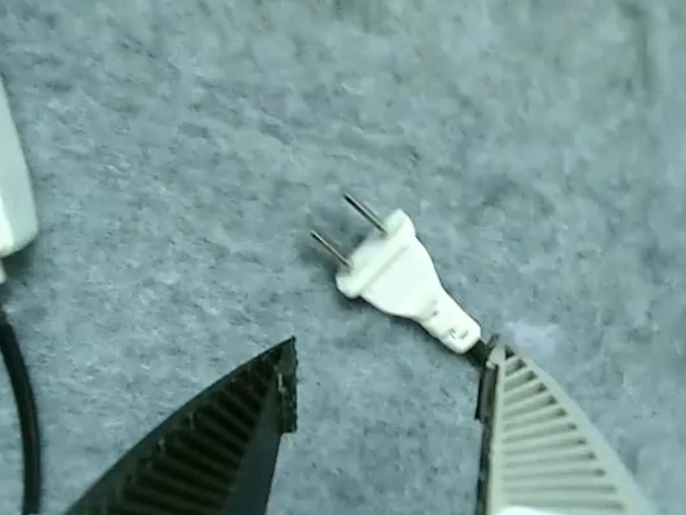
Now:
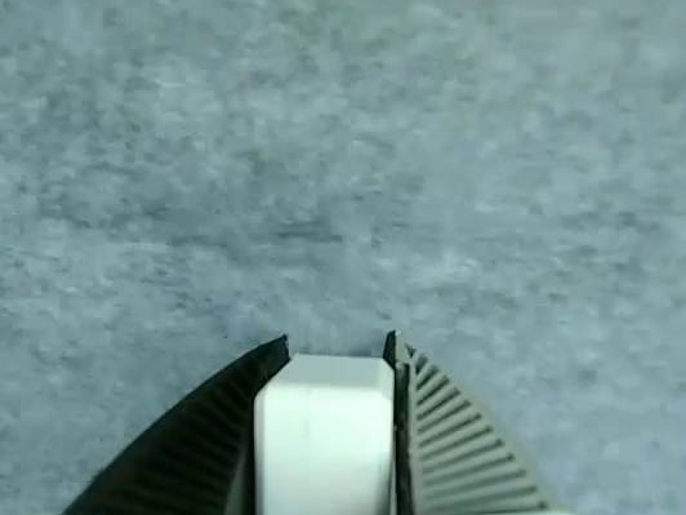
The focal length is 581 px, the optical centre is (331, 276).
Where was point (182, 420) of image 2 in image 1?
on the gripper
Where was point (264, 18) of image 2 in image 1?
out of view
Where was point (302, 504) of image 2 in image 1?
out of view
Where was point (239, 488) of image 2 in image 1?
on the gripper
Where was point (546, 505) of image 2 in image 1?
on the gripper
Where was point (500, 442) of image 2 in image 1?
on the gripper
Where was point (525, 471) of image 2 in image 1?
on the gripper
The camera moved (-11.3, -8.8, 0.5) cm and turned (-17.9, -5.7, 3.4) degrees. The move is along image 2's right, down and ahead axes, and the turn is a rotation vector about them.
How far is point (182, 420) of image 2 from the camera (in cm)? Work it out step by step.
Same point in image 1: it moves with the camera, so can't triangulate
Depth: about 10.1 cm
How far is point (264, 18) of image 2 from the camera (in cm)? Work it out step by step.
Same point in image 1: out of view, so can't triangulate
Depth: about 10.3 cm
